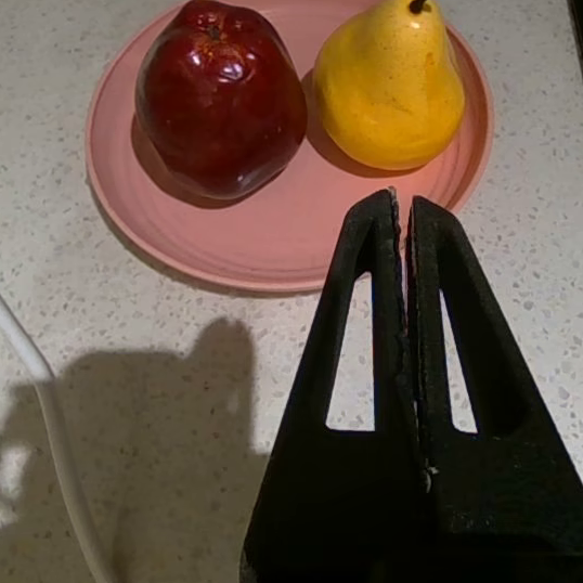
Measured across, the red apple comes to 2.7 inches.
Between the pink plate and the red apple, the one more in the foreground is the red apple.
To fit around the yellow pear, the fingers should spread 2.6 inches.
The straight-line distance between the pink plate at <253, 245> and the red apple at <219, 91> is 3.1 inches.
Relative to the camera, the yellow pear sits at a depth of 12.3 inches.
